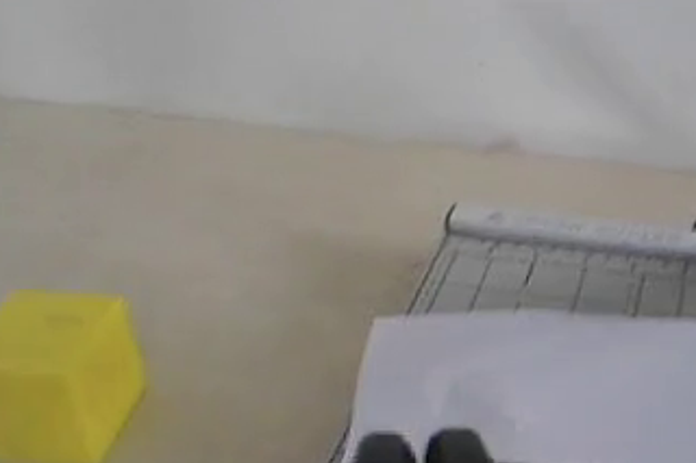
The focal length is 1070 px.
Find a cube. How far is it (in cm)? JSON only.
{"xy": [48, 381], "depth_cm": 48.8}
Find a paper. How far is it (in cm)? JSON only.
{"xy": [562, 392], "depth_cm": 48.1}
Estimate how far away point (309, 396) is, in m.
0.552
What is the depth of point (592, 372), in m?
0.492
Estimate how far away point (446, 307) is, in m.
0.546
